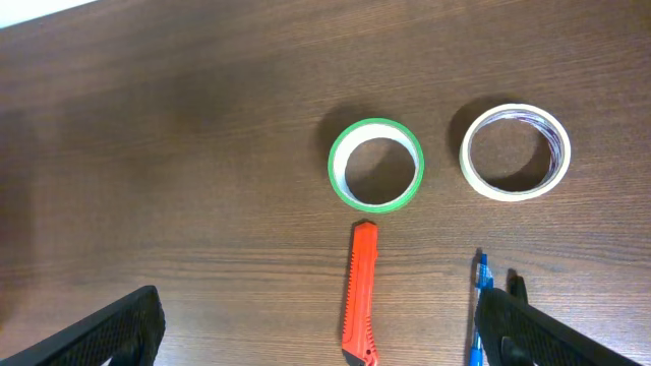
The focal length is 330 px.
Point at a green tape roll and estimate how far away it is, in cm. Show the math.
Position in the image: (371, 128)
Endpoints: (376, 118), (376, 212)
Apparent span = 212 - 118 = 94 px
Physical span ~ 8.9 cm
Distance = focal length * physical span / apparent span = 330 * 8.9 / 94 = 31.2 cm
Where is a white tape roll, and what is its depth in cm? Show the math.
Position in the image: (527, 113)
Endpoints: (515, 104), (515, 200)
Apparent span = 200 - 104 = 96 px
Physical span ~ 9.1 cm
Distance = focal length * physical span / apparent span = 330 * 9.1 / 96 = 31.3 cm
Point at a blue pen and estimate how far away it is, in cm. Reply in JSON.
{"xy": [484, 276], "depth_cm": 31.5}
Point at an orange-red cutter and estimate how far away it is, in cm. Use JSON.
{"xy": [358, 344], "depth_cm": 33.1}
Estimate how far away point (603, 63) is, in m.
0.315
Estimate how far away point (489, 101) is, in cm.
33.8
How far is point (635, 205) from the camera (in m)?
0.295
